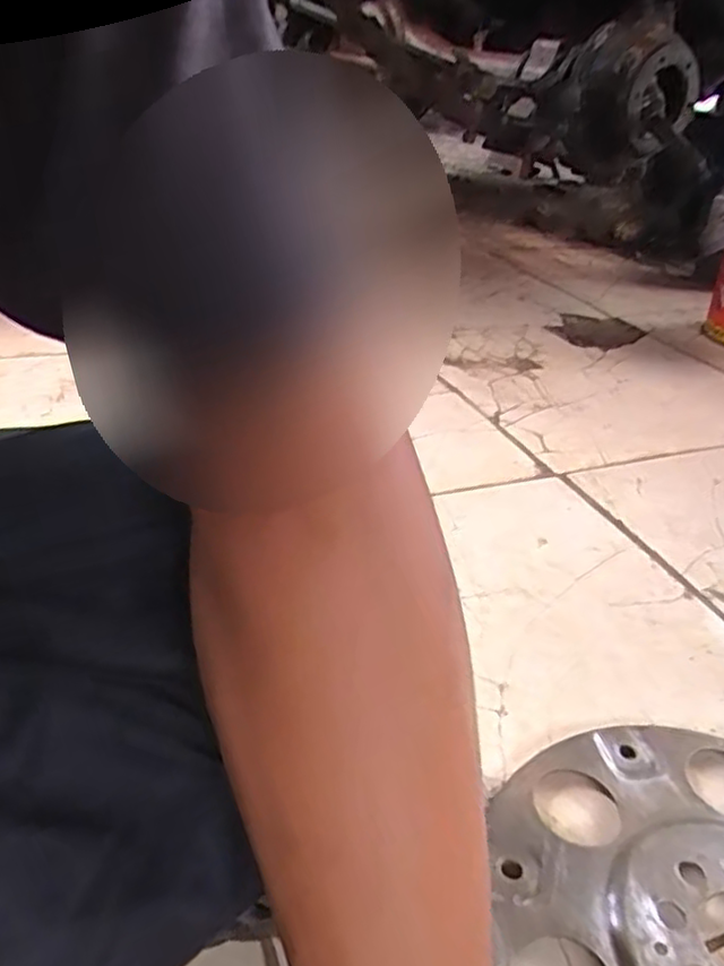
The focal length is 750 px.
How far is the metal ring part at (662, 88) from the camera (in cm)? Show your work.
Edge pixels: (679, 35), (638, 157)
Physical span ≈ 17.8 cm
Span in the image = √((679 − 638)² + (157 − 35)²) = 129 px
Depth = focal length × physical span / span in the image = 750 × 17.8 / 129 = 103.5 cm
